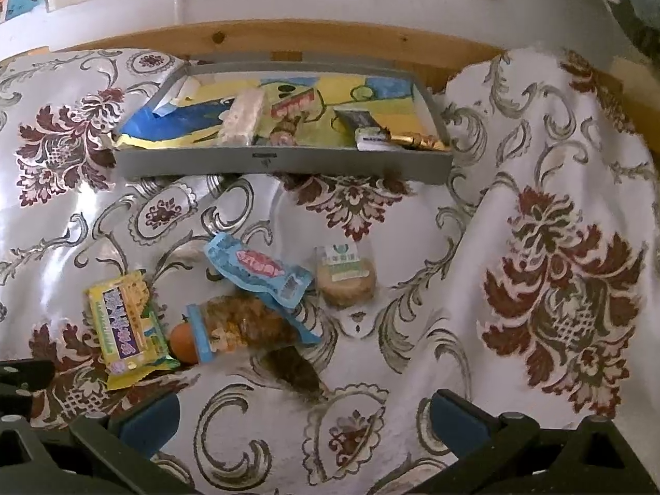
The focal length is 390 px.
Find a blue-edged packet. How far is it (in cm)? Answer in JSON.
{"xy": [261, 275], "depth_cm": 30.5}
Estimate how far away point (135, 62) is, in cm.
44.1
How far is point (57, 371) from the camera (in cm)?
25.9
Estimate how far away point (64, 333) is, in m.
0.283
